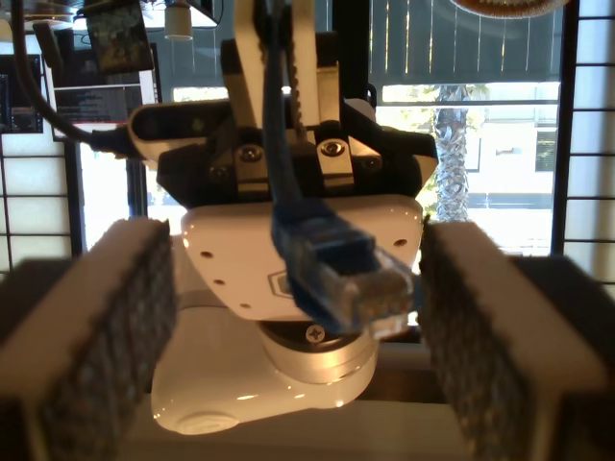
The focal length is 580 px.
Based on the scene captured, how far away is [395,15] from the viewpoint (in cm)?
263.1

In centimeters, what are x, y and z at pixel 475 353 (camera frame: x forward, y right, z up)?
(8.2, 2.4, -1.7)

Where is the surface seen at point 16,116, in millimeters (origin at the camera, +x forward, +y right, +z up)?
(2172, -1061, 433)

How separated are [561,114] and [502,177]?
1.648 ft

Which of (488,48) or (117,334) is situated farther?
(488,48)

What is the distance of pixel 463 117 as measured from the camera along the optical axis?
255.4 cm

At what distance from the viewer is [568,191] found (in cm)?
212.6

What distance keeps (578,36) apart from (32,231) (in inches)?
90.74

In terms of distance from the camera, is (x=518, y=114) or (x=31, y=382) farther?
(x=518, y=114)

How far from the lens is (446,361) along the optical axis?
0.097 m

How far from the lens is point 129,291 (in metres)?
0.089

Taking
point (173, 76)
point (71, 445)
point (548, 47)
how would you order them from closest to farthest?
point (71, 445) < point (548, 47) < point (173, 76)

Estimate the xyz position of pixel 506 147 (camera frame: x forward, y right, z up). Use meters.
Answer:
(2.504, 0.858, 0.369)

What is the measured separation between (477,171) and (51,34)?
5.826ft

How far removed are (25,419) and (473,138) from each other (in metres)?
2.642

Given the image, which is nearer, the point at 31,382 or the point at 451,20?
the point at 31,382

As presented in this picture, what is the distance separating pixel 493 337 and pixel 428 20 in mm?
2717

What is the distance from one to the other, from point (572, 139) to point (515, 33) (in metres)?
0.580

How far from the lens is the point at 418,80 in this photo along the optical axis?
2653mm

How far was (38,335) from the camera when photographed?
7.3 centimetres

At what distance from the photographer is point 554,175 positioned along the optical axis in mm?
2120

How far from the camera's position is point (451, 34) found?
8.319 ft

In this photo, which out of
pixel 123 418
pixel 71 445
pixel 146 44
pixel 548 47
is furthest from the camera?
pixel 548 47
